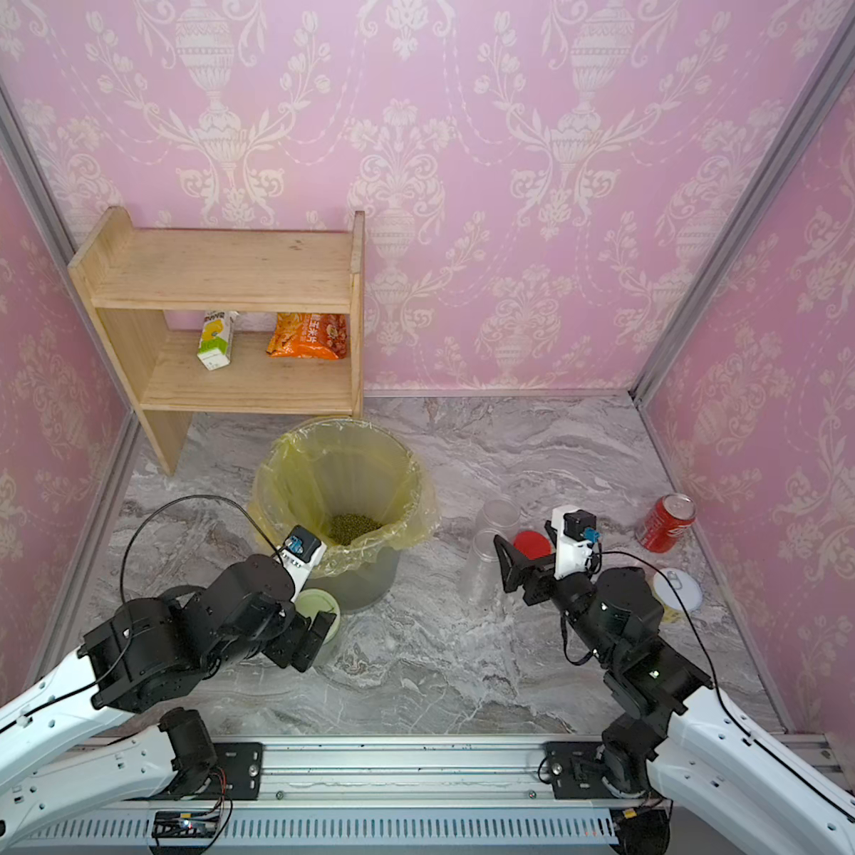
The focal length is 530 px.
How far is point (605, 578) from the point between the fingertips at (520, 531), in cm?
18.9
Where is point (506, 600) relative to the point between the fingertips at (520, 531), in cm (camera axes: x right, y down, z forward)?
1.6, 14.1, 13.1
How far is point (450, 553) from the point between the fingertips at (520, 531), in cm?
21.3
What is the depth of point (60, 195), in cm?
90.8
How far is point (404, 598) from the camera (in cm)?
91.8
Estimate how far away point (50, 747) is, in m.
0.425
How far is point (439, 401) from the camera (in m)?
1.220
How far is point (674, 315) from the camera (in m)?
1.091
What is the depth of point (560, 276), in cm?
103.3
